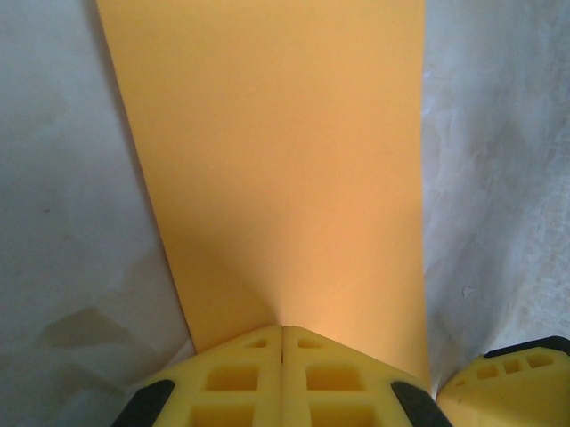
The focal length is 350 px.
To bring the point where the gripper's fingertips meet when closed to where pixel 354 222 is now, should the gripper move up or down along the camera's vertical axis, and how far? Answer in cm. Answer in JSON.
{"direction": "up", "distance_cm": 3.2}

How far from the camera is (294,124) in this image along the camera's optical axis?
0.288ft

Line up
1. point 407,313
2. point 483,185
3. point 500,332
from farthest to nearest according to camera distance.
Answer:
point 500,332, point 483,185, point 407,313

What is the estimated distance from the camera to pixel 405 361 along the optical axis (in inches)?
5.78

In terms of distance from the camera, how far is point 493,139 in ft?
0.559

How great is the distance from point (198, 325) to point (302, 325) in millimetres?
35

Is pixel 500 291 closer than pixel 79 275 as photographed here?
No

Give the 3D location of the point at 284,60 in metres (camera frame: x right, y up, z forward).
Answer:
(0.001, 0.037, 0.083)

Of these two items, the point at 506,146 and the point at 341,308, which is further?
the point at 506,146

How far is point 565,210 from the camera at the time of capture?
288mm

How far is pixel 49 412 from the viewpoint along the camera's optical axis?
0.203ft

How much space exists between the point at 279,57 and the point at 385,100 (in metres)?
0.044

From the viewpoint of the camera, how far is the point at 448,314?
0.168 metres

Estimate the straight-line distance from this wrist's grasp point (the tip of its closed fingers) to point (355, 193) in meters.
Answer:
0.049

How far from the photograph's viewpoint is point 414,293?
0.466ft

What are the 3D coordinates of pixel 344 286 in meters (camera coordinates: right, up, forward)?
(0.021, -0.022, 0.111)

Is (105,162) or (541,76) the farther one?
(541,76)

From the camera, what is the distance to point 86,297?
0.207 feet

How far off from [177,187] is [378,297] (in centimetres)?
8.6

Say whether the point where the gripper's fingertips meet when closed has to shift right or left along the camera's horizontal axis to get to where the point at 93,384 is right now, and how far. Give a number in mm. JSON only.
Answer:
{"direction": "left", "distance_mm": 36}

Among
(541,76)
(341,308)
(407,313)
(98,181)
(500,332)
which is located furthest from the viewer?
(500,332)

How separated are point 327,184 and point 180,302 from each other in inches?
1.97

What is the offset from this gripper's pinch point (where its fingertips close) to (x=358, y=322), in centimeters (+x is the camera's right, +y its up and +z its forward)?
(2.6, -0.2, 2.6)

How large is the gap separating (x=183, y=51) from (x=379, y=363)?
73 millimetres

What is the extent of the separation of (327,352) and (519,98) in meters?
0.184

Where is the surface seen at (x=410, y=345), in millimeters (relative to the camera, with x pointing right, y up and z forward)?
(55, -54, 147)

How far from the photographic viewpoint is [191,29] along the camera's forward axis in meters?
0.067
